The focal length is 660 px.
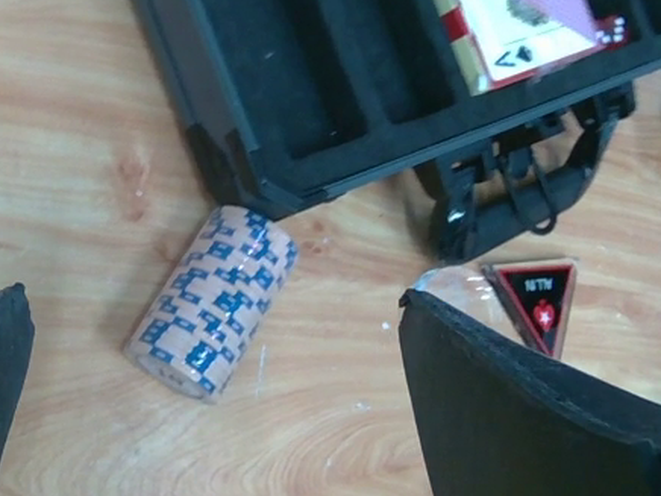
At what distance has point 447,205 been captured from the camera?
0.307 m

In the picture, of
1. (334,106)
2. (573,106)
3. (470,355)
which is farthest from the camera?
(573,106)

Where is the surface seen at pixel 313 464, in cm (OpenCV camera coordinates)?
(-0.9, 9.4, 29.1)

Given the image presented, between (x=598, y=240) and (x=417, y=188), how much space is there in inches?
5.44

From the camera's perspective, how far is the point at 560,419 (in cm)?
8.7

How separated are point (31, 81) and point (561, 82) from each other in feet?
0.815

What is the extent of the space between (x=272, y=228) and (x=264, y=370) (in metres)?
0.069

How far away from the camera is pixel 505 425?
0.333 feet

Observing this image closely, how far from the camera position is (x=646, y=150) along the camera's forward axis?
0.467 m

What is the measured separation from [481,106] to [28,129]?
0.643 feet

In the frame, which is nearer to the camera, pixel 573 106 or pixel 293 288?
pixel 293 288

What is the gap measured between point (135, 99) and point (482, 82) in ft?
0.497

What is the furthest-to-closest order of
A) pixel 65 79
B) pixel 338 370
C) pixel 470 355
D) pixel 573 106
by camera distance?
pixel 573 106
pixel 338 370
pixel 65 79
pixel 470 355

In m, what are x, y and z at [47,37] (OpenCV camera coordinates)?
(-0.116, -0.087, 0.251)

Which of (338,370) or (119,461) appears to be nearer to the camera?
(119,461)

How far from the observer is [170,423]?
257mm

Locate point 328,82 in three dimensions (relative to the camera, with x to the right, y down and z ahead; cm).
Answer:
(-0.2, -7.0, 27.8)

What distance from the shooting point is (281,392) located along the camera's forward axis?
0.288m

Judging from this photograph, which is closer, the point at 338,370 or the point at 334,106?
the point at 334,106

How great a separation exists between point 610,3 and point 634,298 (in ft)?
0.573

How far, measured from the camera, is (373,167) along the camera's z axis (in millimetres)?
266

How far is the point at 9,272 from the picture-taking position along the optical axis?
0.756ft

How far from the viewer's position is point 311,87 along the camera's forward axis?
0.283 m
